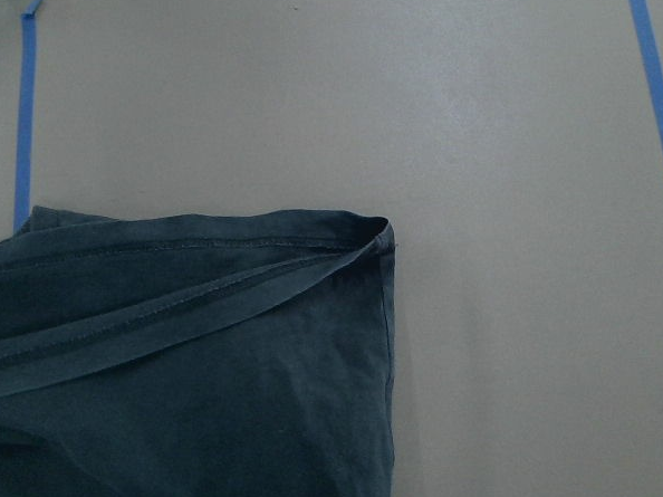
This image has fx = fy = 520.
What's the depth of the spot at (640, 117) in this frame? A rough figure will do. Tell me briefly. About 307 mm.
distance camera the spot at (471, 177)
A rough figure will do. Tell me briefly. Maybe 309 mm.
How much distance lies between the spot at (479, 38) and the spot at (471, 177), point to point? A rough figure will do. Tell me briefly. ~93 mm
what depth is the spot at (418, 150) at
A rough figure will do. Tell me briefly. That's 316 mm.
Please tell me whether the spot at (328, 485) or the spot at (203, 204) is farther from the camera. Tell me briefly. That's the spot at (203, 204).
